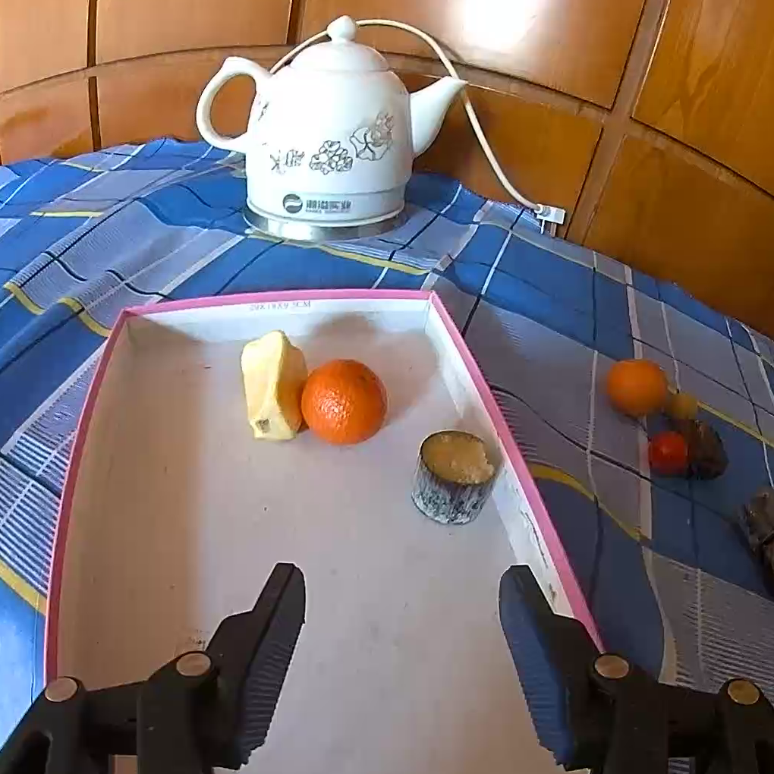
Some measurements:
If you index the photo as a matrix with rows counted from the top, does the white kettle sit in a later row than the orange seen at column 342, row 393?
No
Leaving out the nearer of the white kettle and the orange seen at column 342, row 393 to the camera, is the orange seen at column 342, row 393 the one left?
No
